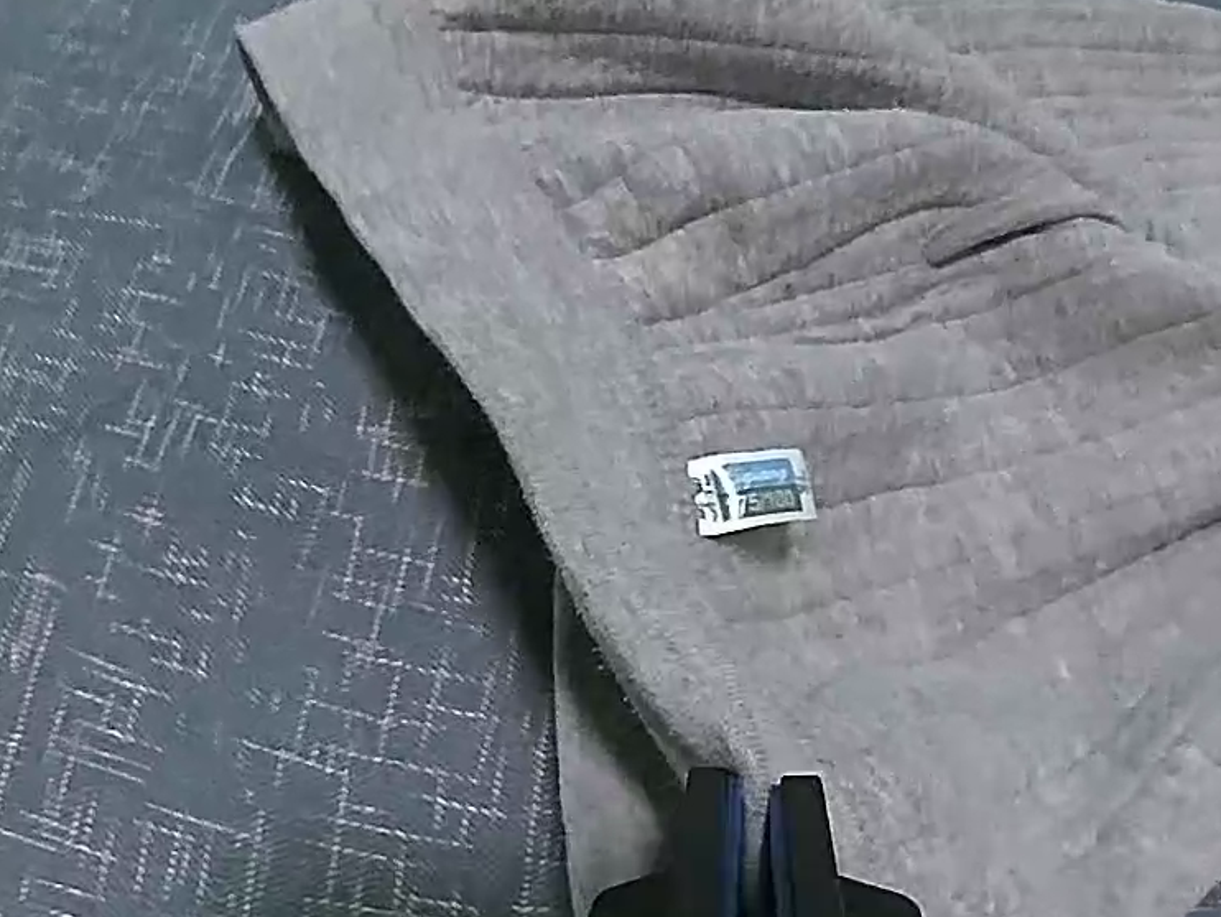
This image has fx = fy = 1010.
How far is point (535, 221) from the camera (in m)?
0.206
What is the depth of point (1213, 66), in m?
0.341
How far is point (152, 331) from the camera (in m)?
0.197
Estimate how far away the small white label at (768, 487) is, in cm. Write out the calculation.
True span ≈ 2.4 cm
Endpoints: (692, 500), (810, 481)
Apparent span = √((810 - 692)² + (500 - 481)²) = 120 px
Depth = focal length × true span / apparent span = 1010 × 2.4 / 120 = 20.2 cm
